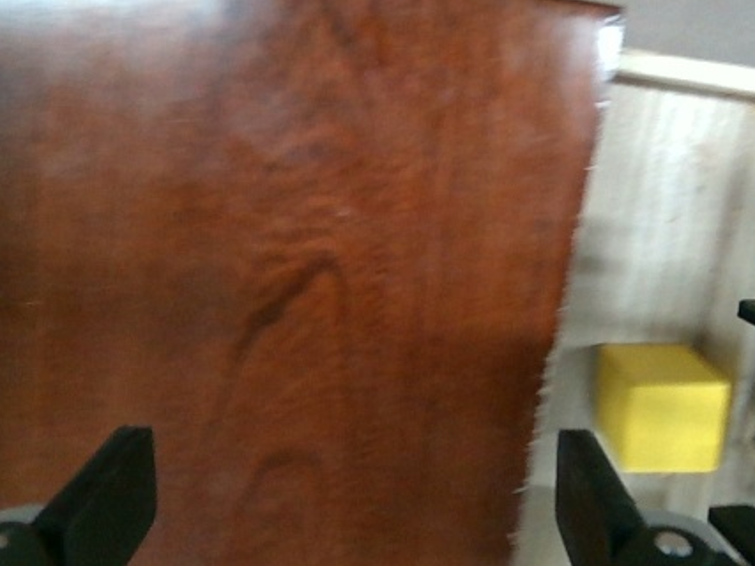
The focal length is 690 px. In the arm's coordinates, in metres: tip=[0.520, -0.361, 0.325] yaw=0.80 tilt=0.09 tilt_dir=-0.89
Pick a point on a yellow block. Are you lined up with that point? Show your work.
Yellow block: at (662, 397)
Where the gripper would land: (376, 305)
Error right in the image ≈ 0.136 m
Error up in the image ≈ -0.061 m
Image right, in the arm's axes = (cos(yaw), sin(yaw)) = (cos(0.80), sin(0.80)) = (0.697, 0.717)
Image up, in the arm's axes = (-sin(yaw), cos(yaw)) = (-0.717, 0.697)
Move = error right × image right + error up × image up = 0.136 × (0.697, 0.717) + (-0.061) × (-0.717, 0.697) = (0.139, 0.055) m
New position = tip + move = (0.520, -0.361) + (0.139, 0.055) = (0.659, -0.306) m
Distance to move = √(0.139² + 0.055²) = 0.149 m
Lined up (within 0.02 m)? 0.149 ≥ 0.02, so no
